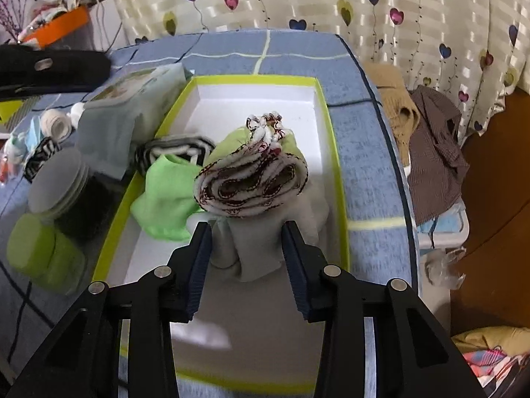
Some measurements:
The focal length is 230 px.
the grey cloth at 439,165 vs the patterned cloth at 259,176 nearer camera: the patterned cloth
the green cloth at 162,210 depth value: 14.6cm
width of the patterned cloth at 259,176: 5.8cm
